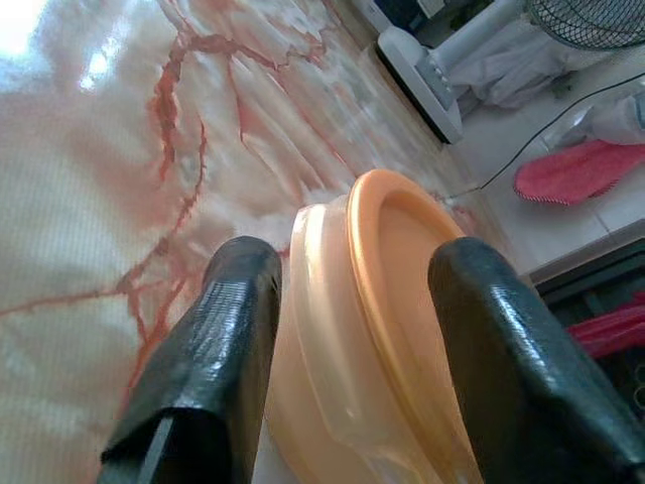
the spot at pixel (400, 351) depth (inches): 4
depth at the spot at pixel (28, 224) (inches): 4
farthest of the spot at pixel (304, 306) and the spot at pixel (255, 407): spot at pixel (304, 306)
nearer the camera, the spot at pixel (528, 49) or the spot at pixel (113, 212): spot at pixel (113, 212)
